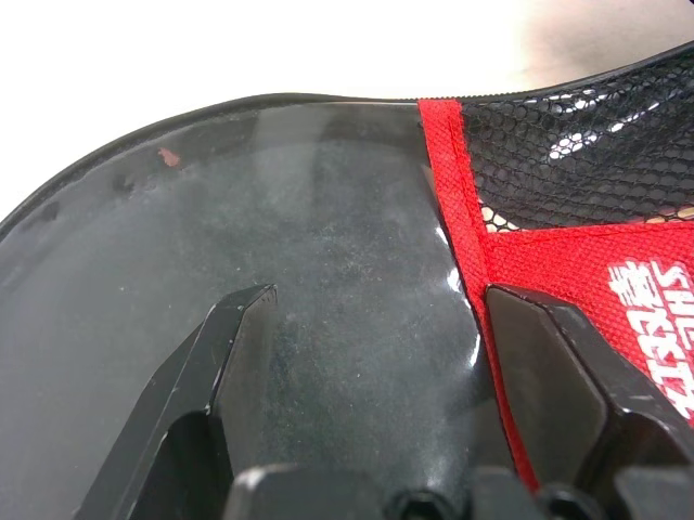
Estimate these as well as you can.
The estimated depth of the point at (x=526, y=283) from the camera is 11 centimetres.
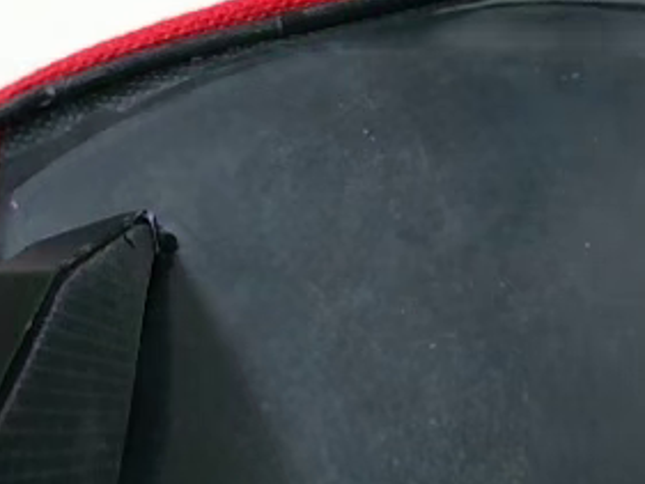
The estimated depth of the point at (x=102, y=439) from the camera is 8 centimetres.
